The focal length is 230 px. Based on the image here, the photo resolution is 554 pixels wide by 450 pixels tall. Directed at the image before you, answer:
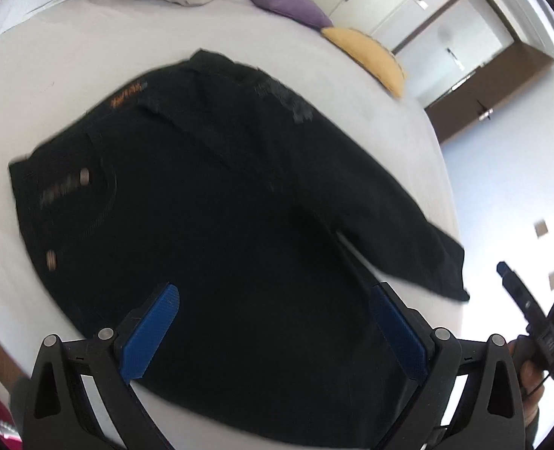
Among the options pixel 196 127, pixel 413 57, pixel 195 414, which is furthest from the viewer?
pixel 413 57

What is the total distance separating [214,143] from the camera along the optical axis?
280 millimetres

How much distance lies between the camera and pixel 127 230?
0.630 ft

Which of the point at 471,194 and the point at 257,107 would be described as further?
the point at 471,194

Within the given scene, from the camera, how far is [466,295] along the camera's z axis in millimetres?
451

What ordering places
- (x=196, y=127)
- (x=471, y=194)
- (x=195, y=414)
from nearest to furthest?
(x=195, y=414), (x=196, y=127), (x=471, y=194)

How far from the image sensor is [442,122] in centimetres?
202.9

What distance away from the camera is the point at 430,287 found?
403 mm

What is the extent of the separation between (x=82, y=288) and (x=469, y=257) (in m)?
1.873

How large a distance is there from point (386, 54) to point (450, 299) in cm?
105.9

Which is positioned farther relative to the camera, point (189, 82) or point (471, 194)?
point (471, 194)

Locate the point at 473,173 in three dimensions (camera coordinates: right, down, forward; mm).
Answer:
(1743, -446, 1492)

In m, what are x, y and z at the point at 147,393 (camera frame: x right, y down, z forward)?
(-0.117, 0.153, 0.146)

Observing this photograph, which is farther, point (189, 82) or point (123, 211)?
point (189, 82)

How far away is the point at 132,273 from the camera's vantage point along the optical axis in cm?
18.1

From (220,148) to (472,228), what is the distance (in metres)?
1.852

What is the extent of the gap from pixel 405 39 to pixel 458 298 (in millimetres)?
3128

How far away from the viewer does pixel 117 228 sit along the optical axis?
187 millimetres

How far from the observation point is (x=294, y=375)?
21.7 centimetres

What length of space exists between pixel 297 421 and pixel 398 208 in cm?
39.4

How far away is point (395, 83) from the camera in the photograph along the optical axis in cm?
82.2

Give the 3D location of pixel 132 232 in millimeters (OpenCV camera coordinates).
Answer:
(-138, 8, 194)
